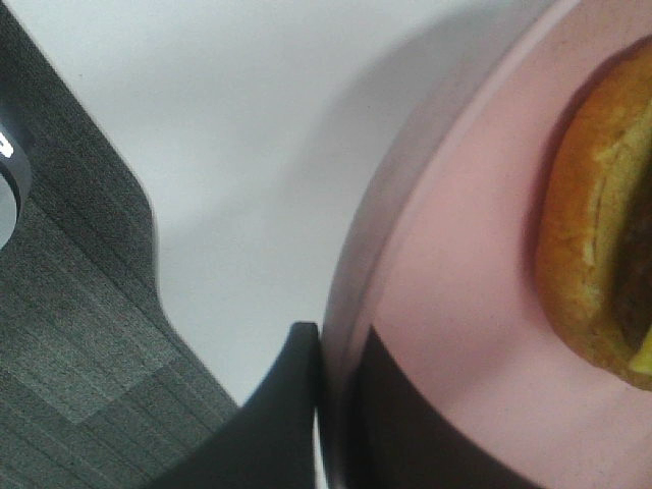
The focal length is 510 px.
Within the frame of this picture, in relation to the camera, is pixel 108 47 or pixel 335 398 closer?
pixel 335 398

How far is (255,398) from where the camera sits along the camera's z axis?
0.273 ft

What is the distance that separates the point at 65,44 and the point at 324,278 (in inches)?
5.20

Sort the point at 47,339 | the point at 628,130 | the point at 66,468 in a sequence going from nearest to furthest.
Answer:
the point at 628,130 < the point at 47,339 < the point at 66,468

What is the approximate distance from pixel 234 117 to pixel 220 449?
138 mm

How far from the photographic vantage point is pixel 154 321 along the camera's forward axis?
1.045 m

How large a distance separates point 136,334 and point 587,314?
3.428 feet

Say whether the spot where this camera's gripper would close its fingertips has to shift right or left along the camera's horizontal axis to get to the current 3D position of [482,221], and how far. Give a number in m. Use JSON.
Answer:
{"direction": "right", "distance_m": 0.035}

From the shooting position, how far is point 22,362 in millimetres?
982

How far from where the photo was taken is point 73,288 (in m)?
0.965

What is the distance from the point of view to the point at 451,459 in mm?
67

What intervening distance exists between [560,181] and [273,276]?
5.07 inches

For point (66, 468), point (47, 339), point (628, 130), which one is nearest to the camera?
point (628, 130)

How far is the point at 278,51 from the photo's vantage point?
0.183m

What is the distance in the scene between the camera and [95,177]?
0.898 meters

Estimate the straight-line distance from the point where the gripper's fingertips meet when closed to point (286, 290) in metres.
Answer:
0.103

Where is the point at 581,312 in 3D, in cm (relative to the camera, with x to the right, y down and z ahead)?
(6.0, 2.1, 12.1)

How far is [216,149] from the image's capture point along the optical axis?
0.189 metres

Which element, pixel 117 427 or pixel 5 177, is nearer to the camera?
pixel 5 177

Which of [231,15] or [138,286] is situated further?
[138,286]

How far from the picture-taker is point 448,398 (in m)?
0.126

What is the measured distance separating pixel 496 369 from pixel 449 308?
0.084 ft

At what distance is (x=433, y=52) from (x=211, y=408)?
3.716 feet

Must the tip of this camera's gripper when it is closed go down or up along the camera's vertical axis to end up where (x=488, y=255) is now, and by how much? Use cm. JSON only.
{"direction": "up", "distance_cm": 2.4}

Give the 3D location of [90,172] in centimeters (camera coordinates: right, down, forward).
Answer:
(-41.1, -9.1, 89.2)

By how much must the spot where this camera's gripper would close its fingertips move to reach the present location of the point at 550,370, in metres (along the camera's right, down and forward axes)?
(0.060, 0.008, 0.017)

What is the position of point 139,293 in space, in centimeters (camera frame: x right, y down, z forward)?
(-37.0, 13.7, 101.1)
